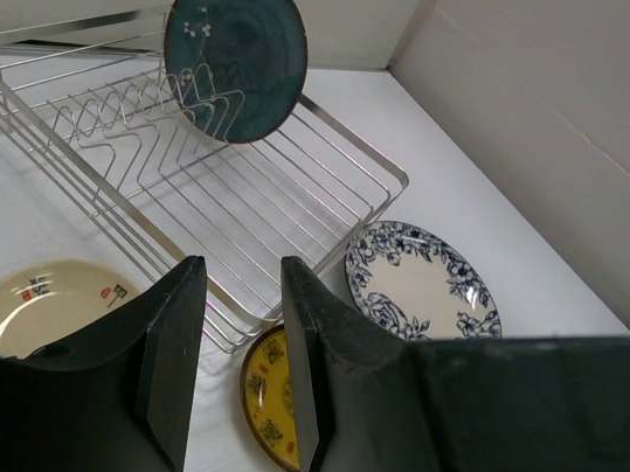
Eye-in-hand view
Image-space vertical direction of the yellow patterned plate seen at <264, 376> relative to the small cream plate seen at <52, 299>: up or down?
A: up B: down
B
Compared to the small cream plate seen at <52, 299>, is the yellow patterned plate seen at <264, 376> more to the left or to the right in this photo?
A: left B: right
B
